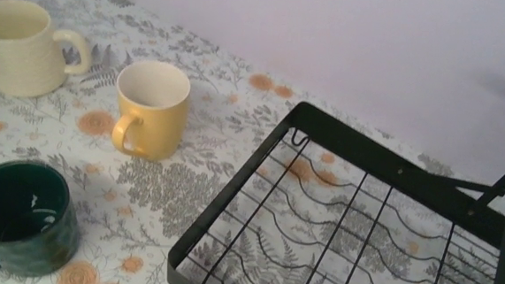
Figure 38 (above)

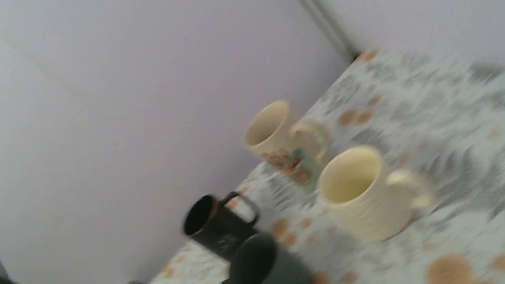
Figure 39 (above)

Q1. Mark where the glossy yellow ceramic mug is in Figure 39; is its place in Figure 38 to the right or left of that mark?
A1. left

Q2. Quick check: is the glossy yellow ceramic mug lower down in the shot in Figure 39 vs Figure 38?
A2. yes

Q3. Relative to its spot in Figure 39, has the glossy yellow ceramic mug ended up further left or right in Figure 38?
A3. left

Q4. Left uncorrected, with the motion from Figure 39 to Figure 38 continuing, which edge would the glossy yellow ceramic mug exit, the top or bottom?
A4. top

